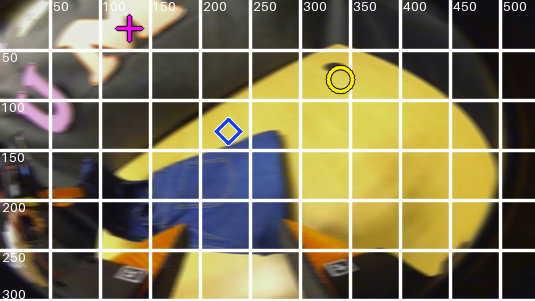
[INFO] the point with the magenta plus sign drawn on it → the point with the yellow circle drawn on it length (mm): 535
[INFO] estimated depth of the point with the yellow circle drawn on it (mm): 381
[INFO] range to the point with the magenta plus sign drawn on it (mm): 236
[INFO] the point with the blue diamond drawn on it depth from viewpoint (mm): 423
